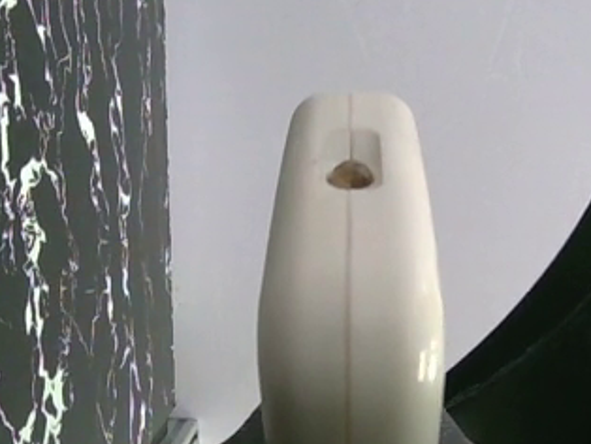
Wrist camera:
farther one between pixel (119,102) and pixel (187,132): Pixel (187,132)
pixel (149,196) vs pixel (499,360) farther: Pixel (149,196)
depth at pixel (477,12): 652 millimeters
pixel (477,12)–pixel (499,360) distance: 539 millimeters
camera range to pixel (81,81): 434 millimeters
